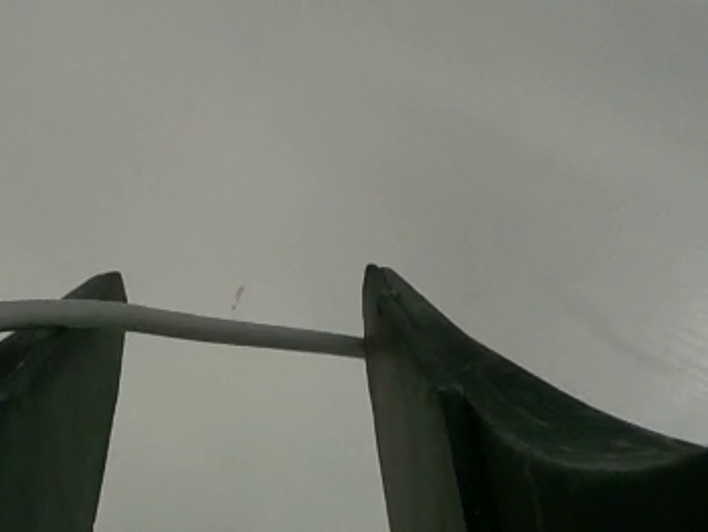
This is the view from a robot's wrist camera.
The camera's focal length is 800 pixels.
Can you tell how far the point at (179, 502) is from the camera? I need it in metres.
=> 0.32 m, roughly.
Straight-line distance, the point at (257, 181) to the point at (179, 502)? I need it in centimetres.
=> 14 cm or so.
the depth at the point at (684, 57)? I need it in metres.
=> I'd estimate 0.32 m.
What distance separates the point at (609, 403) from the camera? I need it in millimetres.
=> Close to 288 mm.
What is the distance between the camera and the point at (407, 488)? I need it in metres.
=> About 0.10 m from the camera.
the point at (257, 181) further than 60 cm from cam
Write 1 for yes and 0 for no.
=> 0
